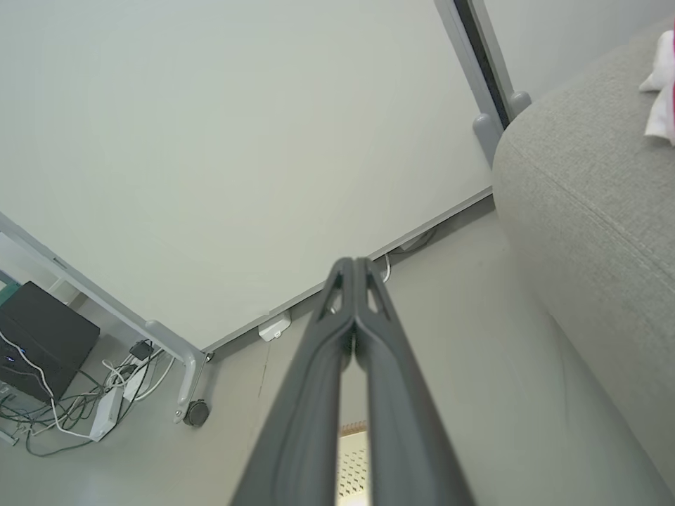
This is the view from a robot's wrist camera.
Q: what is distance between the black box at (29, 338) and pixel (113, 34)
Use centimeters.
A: 159.0 centimeters
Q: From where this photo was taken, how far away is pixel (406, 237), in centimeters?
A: 83.4 centimeters
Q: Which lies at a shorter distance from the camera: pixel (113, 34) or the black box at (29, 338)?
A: Pixel (113, 34)
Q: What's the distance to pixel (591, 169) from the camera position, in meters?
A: 0.261 meters
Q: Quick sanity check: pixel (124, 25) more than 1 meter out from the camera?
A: No
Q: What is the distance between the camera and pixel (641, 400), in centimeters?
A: 22.7 centimeters
